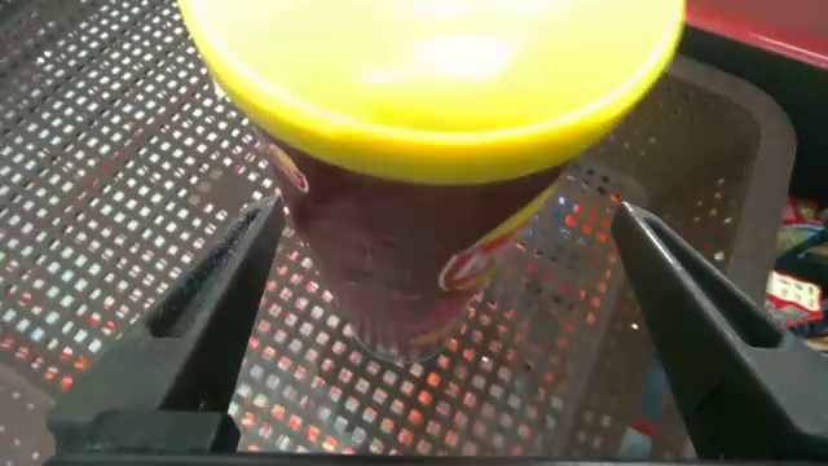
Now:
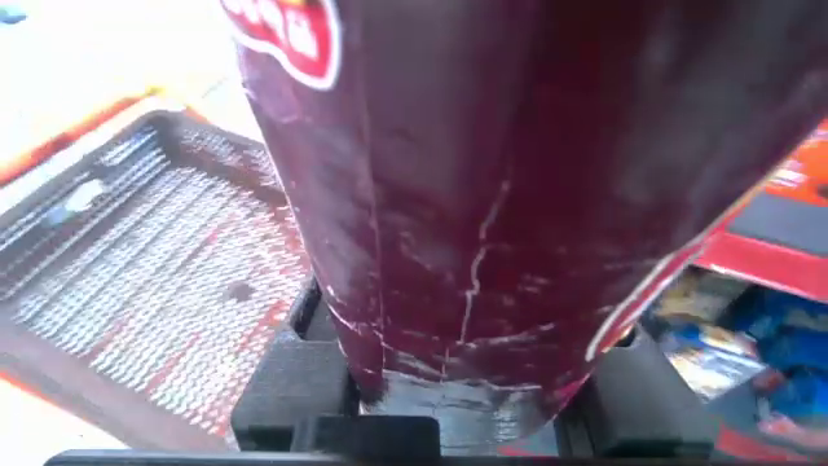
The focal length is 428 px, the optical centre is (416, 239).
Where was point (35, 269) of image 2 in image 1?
out of view
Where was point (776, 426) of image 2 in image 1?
out of view
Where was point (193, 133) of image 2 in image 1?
out of view
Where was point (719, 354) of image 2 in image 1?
out of view
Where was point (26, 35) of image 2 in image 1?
out of view
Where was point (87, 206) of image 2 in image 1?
out of view
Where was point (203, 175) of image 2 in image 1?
out of view
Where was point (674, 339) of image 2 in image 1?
out of view
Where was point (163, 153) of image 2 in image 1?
out of view
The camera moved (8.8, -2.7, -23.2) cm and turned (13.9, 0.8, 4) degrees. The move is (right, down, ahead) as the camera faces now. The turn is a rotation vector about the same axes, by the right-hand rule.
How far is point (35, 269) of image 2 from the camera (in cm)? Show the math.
Match in image 1: out of view, so can't triangulate
Depth ≈ 50.1 cm
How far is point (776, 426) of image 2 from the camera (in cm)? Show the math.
Match in image 1: out of view, so can't triangulate
Depth ≈ 63.6 cm
